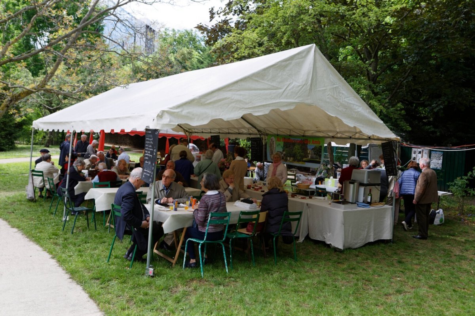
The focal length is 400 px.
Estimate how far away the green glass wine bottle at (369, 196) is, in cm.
707.8
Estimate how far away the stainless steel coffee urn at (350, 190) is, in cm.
684.0
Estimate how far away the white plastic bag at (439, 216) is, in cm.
932.8
